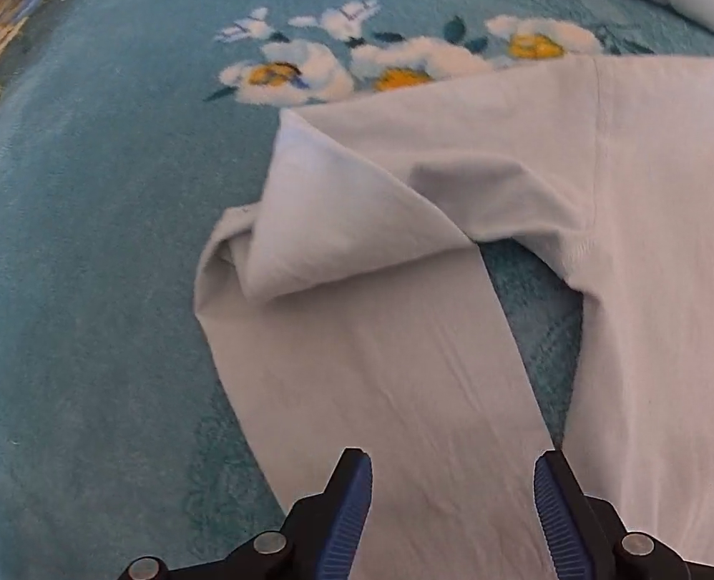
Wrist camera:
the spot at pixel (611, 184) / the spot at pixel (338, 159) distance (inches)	4.2
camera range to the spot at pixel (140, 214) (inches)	6.6
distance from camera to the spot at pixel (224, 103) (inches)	7.2
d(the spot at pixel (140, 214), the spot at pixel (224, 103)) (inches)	2.4
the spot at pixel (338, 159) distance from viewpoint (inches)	5.4
